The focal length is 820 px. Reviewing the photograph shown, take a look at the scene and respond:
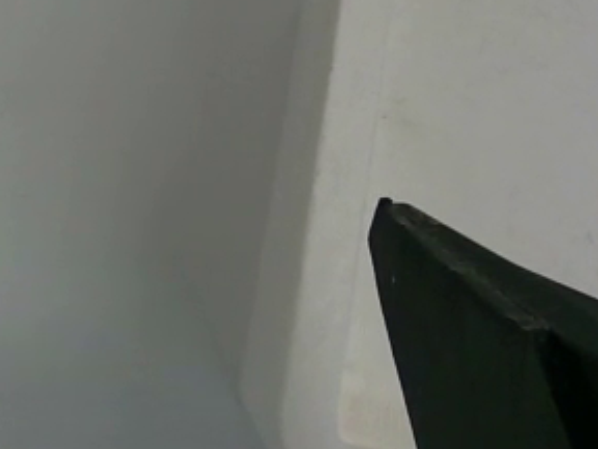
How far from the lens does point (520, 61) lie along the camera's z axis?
26.1 cm

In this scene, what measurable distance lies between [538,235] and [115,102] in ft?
1.011

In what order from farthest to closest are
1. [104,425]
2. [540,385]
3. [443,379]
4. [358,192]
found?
[104,425] → [358,192] → [443,379] → [540,385]

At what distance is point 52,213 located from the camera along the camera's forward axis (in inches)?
18.72

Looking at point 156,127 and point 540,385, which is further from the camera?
point 156,127

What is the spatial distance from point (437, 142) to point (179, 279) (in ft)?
0.838

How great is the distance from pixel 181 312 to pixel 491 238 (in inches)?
10.19

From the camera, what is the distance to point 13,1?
0.493 meters

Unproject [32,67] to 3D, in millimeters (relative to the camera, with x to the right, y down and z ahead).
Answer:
(-167, -98, 488)

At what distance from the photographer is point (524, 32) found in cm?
26.3

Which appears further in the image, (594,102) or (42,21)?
(42,21)

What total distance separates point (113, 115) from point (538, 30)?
29.4cm

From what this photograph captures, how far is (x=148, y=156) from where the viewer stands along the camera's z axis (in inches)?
19.14

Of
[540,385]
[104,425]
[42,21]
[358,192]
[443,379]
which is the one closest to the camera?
[540,385]

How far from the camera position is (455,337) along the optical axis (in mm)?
114

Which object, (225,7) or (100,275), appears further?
(225,7)

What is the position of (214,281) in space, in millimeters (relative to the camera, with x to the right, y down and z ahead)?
(-50, 32, 479)

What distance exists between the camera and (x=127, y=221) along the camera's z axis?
479mm

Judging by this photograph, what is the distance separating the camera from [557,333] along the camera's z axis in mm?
90

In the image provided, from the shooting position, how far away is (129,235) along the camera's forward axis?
478mm

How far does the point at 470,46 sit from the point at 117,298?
0.925ft

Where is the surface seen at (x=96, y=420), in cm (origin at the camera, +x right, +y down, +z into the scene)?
(-11.4, 10.9, 46.0)

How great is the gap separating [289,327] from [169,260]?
0.910 ft
